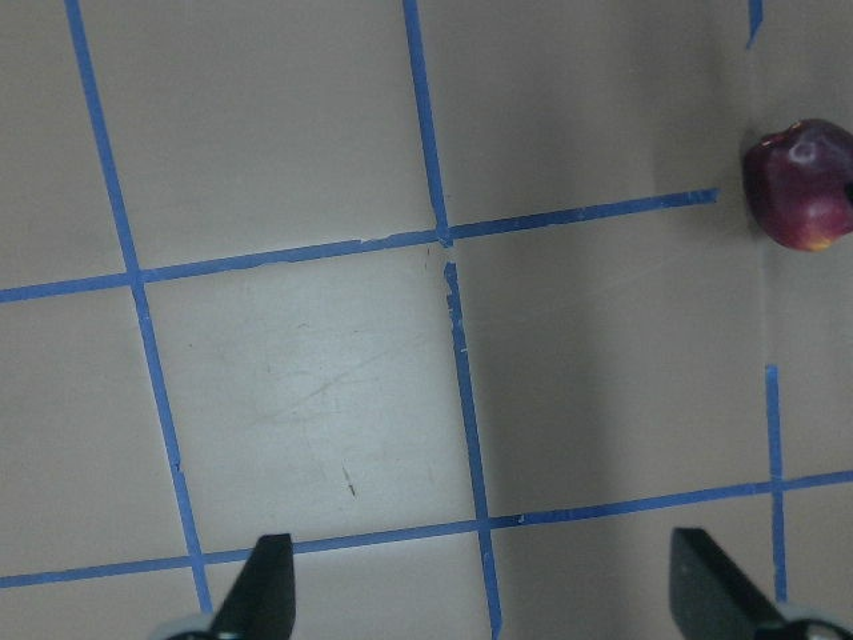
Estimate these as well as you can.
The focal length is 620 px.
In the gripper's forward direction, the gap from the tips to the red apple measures 0.255 m.
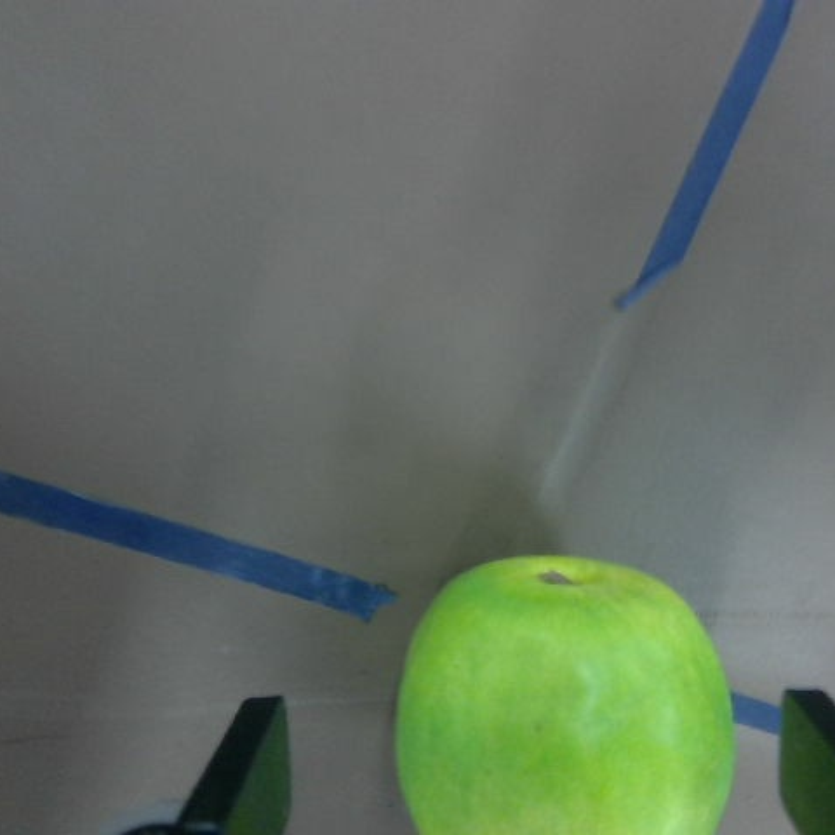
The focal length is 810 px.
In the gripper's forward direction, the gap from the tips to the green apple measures 0.010 m.
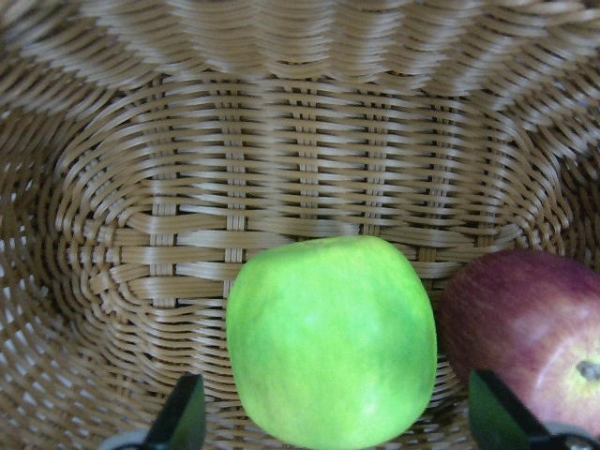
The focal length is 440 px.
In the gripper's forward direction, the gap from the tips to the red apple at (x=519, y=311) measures 0.013 m.
